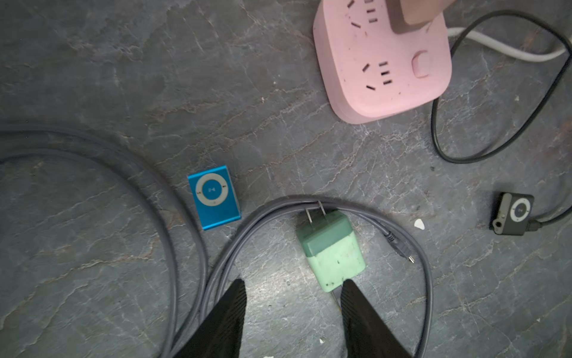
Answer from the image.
> Rejecting the object shown higher in the frame, which of the pink adapter or the green charger would be chosen?
The green charger
> If every pixel's y were replaced by height minus y, which side would the pink adapter land on, right or left?
Right
